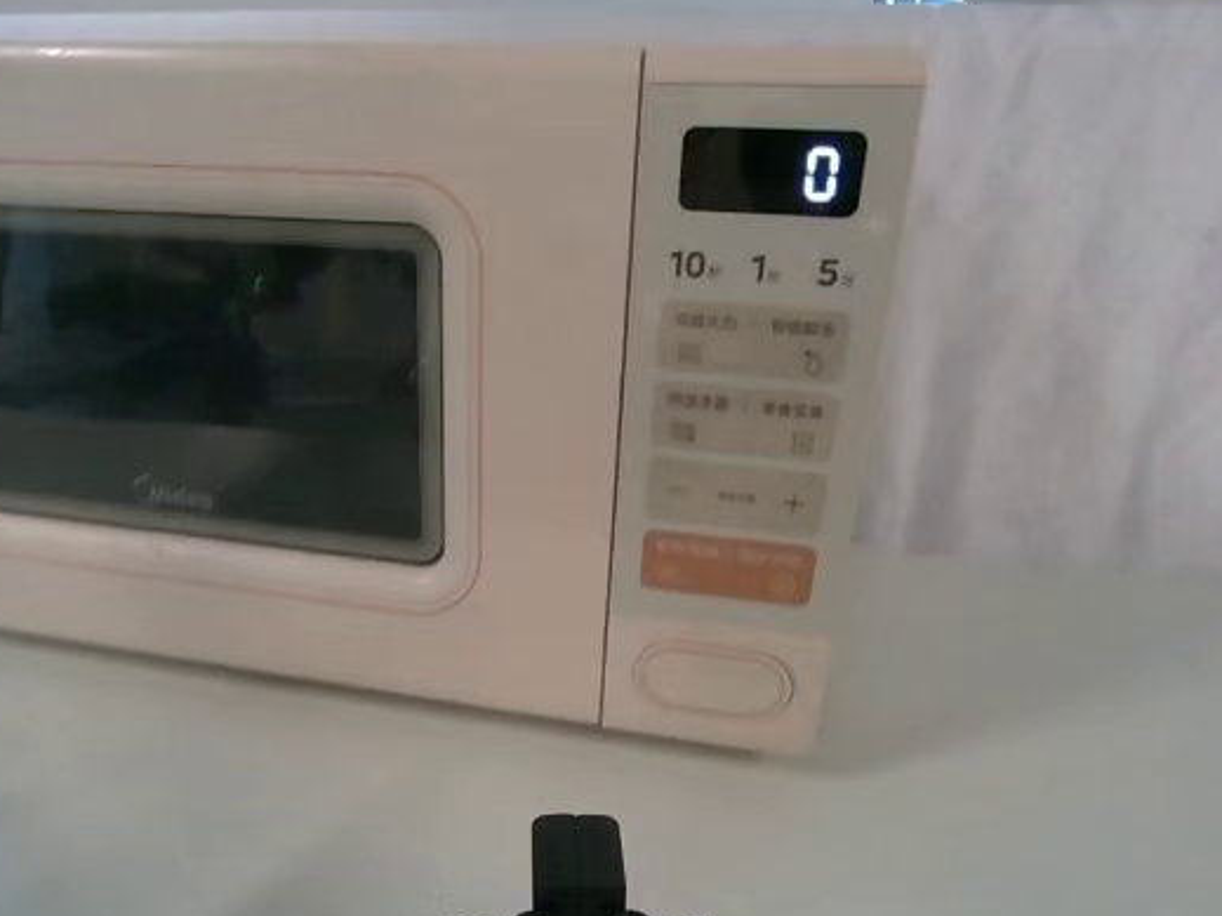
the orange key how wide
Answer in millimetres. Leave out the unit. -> 21
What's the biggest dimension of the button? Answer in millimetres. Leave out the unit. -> 56
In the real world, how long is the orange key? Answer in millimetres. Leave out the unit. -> 56
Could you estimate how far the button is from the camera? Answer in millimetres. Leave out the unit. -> 337
